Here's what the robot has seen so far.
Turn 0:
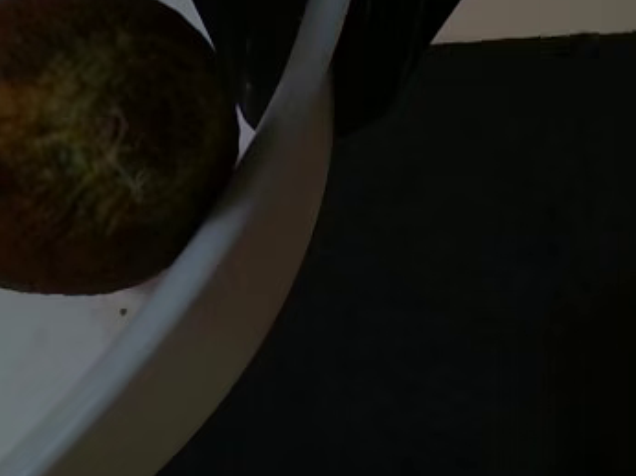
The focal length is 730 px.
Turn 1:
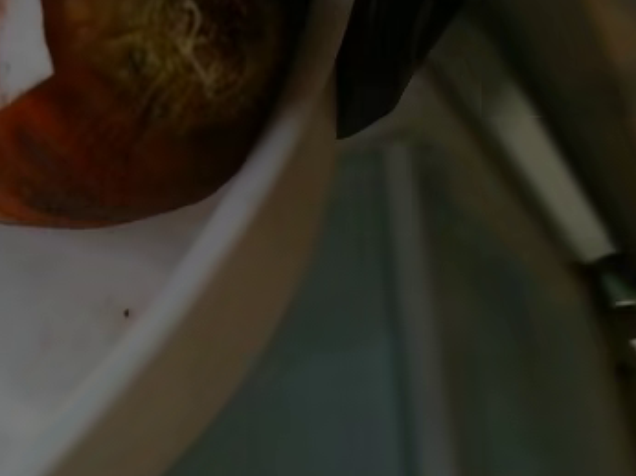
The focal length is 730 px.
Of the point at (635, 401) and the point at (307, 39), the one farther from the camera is the point at (635, 401).
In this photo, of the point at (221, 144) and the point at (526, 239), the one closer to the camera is the point at (221, 144).
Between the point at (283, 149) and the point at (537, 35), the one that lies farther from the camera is the point at (537, 35).
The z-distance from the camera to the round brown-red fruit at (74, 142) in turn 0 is 3 inches.
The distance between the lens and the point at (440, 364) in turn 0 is 19 inches.
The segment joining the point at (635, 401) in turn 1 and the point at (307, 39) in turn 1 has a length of 21 inches.
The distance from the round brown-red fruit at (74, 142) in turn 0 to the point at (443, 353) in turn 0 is 17 inches.
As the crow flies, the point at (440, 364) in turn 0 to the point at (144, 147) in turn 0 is 17 inches.
